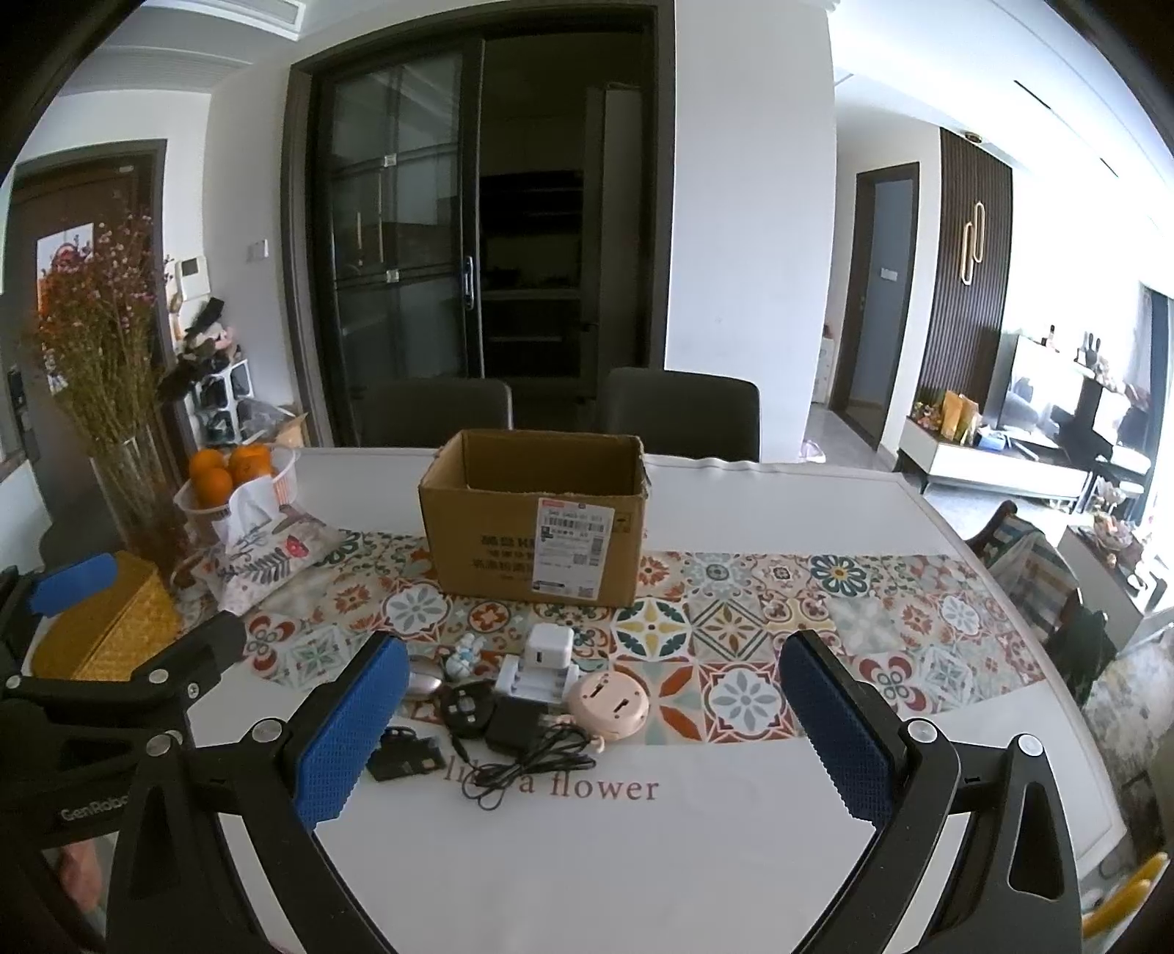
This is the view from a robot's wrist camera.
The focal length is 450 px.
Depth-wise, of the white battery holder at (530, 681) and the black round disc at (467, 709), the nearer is the black round disc.
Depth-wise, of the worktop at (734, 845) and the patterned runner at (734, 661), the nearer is the worktop.
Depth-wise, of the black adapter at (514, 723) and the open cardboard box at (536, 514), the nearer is the black adapter.
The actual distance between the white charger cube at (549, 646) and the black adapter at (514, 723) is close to nine centimetres.
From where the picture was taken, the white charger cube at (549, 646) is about forty-two centimetres away.
